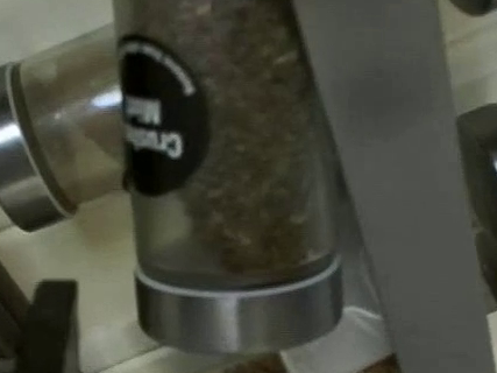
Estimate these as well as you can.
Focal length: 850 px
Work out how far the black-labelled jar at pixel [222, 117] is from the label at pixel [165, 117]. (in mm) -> 11
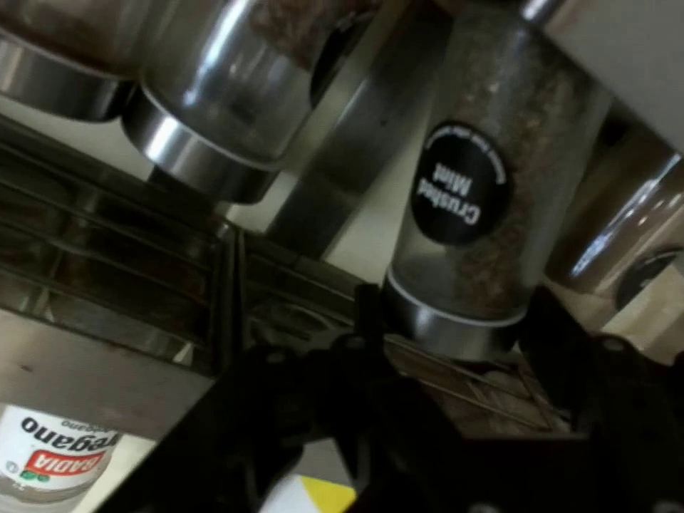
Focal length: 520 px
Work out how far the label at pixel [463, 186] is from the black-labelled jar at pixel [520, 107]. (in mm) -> 22
